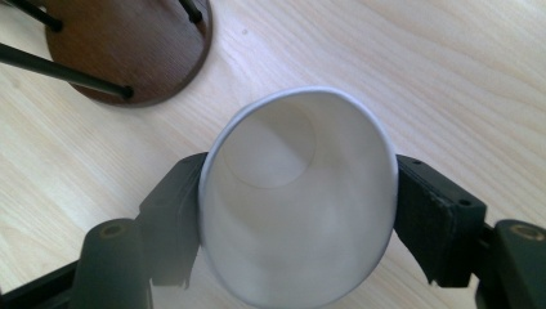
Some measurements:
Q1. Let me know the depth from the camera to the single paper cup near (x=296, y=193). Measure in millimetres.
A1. approx. 139 mm

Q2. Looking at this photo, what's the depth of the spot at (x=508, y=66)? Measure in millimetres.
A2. approx. 174 mm

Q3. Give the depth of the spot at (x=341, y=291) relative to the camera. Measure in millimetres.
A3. approx. 89 mm

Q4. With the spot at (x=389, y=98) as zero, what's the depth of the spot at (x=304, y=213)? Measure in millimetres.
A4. approx. -55 mm

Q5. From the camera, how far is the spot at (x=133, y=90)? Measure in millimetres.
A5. approx. 174 mm

